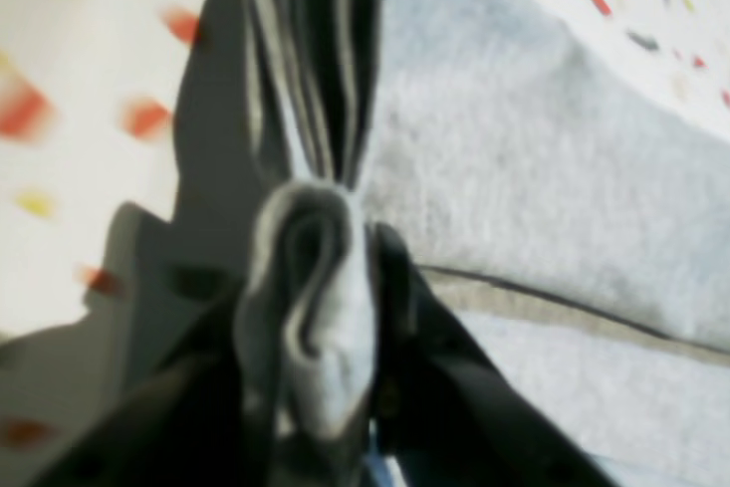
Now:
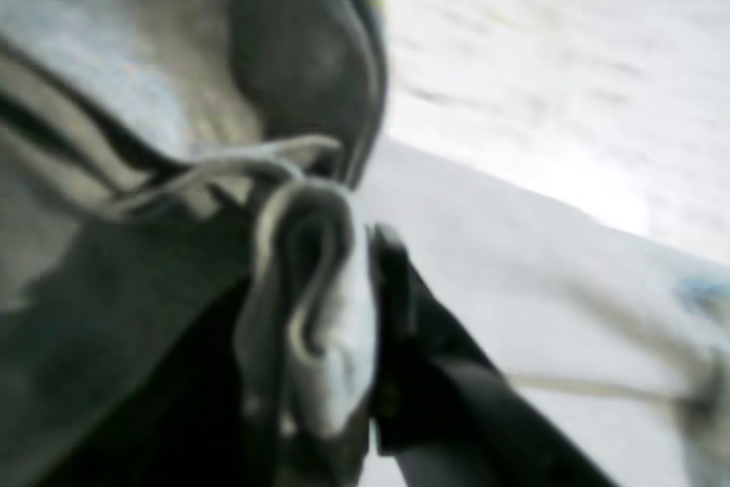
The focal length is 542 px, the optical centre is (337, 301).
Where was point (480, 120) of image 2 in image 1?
out of view
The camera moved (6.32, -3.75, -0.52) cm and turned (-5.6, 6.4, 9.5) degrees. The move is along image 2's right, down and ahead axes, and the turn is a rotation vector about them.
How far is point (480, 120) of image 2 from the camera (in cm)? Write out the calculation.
Match in image 1: out of view, so can't triangulate
Estimated depth ≈ 23.5 cm
